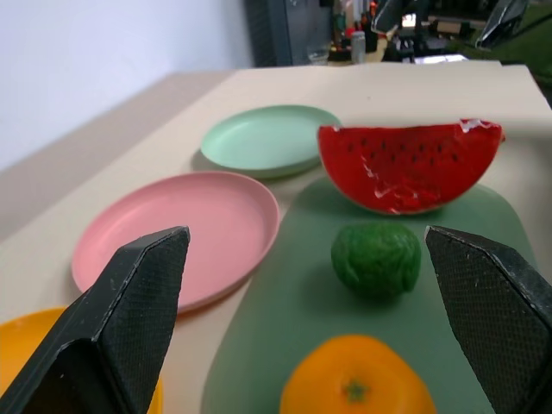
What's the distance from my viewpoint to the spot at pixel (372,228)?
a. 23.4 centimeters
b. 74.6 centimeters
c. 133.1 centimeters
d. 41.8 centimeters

a.

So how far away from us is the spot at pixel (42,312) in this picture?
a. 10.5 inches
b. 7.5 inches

a.

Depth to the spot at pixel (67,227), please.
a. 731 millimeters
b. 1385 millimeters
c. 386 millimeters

c.

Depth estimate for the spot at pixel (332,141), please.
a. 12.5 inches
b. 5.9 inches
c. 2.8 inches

a.

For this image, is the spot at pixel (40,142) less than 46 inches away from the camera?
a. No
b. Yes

b.

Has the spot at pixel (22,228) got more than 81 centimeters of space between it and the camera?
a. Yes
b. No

b.

